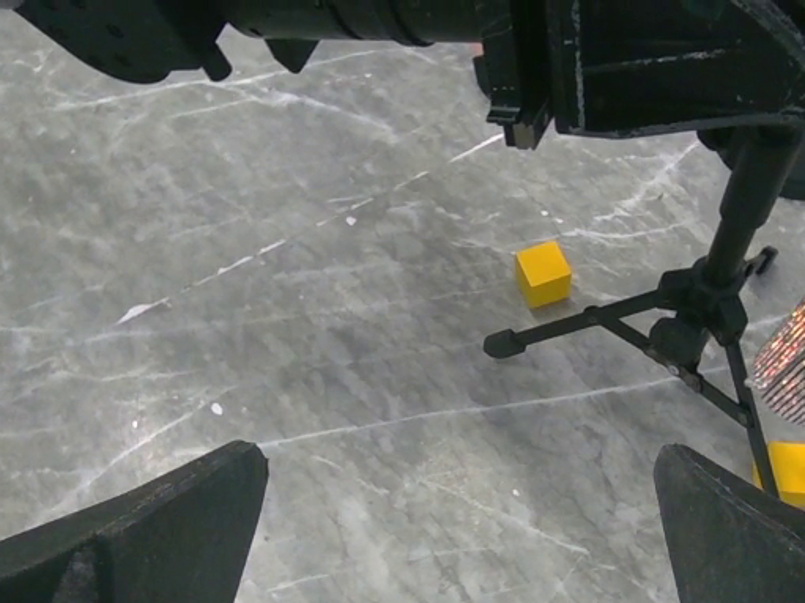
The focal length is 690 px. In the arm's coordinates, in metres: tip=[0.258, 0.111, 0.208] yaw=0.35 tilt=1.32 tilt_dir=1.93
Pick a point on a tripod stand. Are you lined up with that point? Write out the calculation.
Tripod stand: pixel (697, 292)
Spot straight below the gripper: (484, 594)
Offset right in the image ≈ 0.094 m
Offset up in the image ≈ 0.112 m
Image right, in the arm's axes = (cos(yaw), sin(yaw)) = (cos(0.35), sin(0.35)) = (0.939, 0.343)
Image up, in the arm's axes = (-sin(yaw), cos(yaw)) = (-0.343, 0.939)
Move = offset right · image right + offset up · image up = 0.094 · (0.939, 0.343) + 0.112 · (-0.343, 0.939) = (0.050, 0.137) m
New position = tip + move = (0.258, 0.111) + (0.050, 0.137) = (0.308, 0.248) m
Distance to move = √(0.050² + 0.137²) = 0.146 m
Lined up (within 0.02 m)? 0.146 ≥ 0.02, so no
